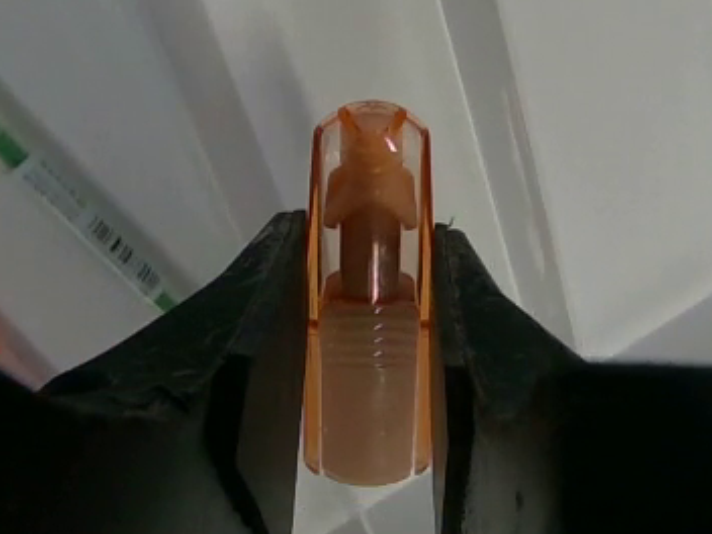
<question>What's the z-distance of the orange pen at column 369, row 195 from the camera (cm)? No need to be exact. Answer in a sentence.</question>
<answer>Its depth is about 15 cm.</answer>
